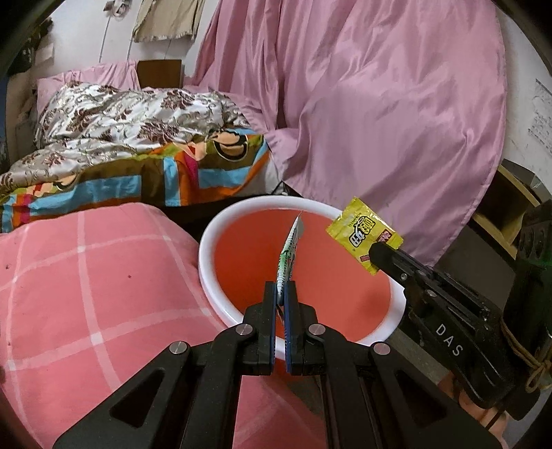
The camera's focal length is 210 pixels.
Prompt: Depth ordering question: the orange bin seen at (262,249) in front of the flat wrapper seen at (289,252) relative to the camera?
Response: no

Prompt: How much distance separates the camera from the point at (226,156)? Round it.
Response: 25 in

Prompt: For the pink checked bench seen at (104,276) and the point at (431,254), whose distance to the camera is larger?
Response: the point at (431,254)

